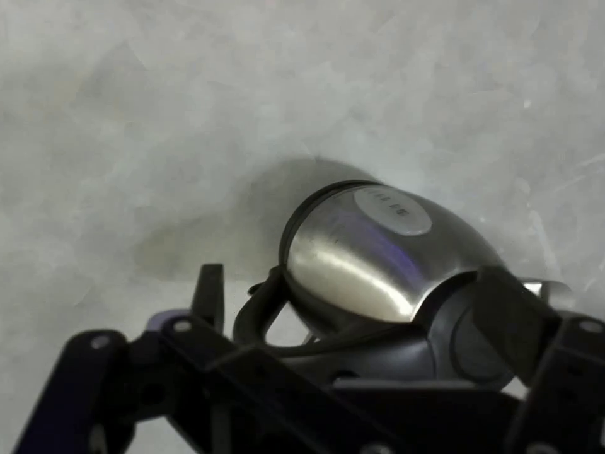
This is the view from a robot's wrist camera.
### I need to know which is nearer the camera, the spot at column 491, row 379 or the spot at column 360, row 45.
spot at column 491, row 379

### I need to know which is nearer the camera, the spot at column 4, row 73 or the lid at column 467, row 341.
lid at column 467, row 341

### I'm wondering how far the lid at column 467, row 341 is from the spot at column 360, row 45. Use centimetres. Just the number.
29.9

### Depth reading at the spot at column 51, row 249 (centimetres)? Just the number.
43.3

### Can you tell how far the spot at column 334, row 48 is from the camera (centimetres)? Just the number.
44.8

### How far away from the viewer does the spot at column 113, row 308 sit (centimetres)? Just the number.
45.8

